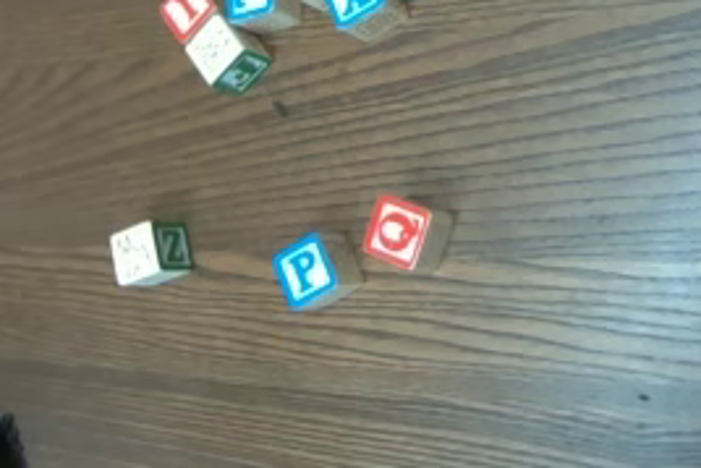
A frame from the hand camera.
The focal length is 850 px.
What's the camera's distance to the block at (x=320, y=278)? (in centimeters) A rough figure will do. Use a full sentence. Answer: The estimated depth of the block at (x=320, y=278) from the camera is 42 cm.
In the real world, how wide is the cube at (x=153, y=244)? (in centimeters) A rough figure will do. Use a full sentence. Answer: A gripper closing on the cube at (x=153, y=244) needs an opening of about 4 cm.
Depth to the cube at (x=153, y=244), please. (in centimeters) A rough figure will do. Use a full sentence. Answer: The range from the camera to the cube at (x=153, y=244) is 47 cm.
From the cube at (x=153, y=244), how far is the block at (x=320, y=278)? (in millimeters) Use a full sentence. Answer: The distance from the cube at (x=153, y=244) to the block at (x=320, y=278) is 111 mm.
